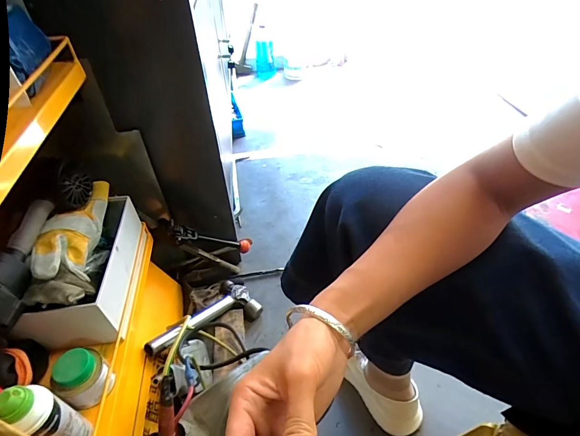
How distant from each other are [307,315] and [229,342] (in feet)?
1.86

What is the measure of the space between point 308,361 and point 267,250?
80.9 cm

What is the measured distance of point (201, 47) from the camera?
1001mm

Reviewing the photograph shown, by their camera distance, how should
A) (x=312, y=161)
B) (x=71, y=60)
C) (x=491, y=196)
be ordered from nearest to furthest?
(x=491, y=196) → (x=71, y=60) → (x=312, y=161)

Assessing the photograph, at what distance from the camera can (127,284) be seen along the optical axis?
60.8 cm

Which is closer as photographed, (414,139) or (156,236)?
(156,236)

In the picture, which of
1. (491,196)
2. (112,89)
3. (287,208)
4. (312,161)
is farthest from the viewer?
(312,161)

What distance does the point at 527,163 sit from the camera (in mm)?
283

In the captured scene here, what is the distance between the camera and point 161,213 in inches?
34.82

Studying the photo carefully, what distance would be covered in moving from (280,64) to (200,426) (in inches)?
71.46

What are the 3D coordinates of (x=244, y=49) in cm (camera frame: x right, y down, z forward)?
(-24.6, -90.5, 188.4)

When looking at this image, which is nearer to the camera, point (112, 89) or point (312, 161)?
point (112, 89)

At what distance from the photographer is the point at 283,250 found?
104.9cm

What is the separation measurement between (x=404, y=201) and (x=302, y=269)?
0.725 ft

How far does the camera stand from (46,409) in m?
0.38

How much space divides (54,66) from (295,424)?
1.794 feet

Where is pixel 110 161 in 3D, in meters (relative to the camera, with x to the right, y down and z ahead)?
(-0.379, -0.120, 0.742)

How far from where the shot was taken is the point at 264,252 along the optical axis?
1.03 metres

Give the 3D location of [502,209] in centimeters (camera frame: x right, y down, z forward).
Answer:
(20.2, -0.8, 33.3)

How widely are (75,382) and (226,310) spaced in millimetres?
395

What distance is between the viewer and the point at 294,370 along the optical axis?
0.755 ft

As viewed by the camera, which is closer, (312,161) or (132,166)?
(132,166)

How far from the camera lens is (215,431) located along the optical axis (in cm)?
46.4
